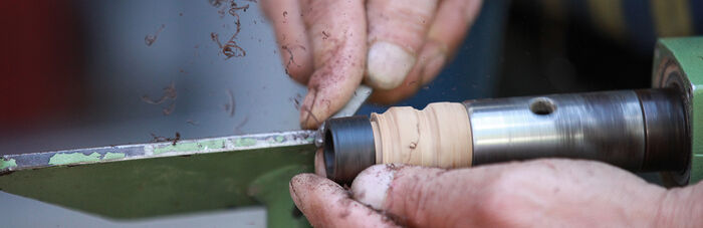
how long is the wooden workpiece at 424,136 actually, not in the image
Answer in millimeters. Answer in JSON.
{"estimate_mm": 32}
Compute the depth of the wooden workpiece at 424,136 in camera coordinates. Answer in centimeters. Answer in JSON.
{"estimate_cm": 28.8}
